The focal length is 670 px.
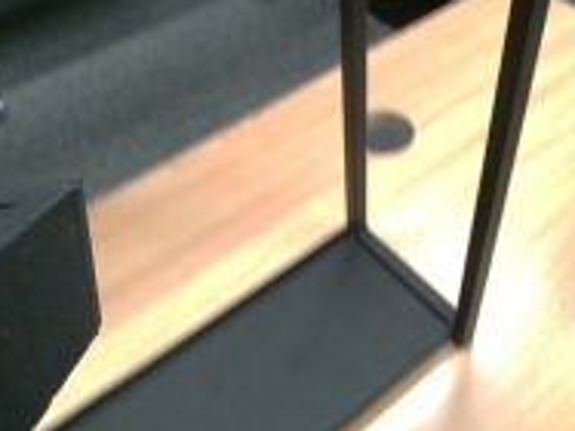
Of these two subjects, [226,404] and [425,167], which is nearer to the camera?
[226,404]

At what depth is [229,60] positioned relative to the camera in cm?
154.9

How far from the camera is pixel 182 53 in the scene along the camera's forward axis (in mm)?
1577

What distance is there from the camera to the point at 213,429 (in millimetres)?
371

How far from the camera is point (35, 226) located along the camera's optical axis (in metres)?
0.081

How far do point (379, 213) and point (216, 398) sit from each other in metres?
0.157

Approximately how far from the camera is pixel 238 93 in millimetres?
1472

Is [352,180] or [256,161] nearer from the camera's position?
[352,180]

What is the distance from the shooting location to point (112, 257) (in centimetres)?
44.8

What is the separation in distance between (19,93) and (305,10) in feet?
2.290

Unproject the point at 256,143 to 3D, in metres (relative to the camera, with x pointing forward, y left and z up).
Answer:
(0.498, 0.022, 0.054)

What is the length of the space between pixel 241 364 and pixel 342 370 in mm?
58

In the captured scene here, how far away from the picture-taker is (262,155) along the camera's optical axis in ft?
1.609

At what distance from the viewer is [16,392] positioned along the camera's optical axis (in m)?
0.079

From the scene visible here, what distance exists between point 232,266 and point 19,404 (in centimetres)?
35.5

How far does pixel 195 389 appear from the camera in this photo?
15.17 inches

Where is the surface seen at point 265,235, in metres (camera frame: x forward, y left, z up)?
(0.447, 0.013, -0.013)

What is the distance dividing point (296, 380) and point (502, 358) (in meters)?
0.120

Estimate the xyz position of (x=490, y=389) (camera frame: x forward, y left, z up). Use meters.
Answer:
(0.378, -0.115, -0.098)

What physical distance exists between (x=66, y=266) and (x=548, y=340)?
361mm
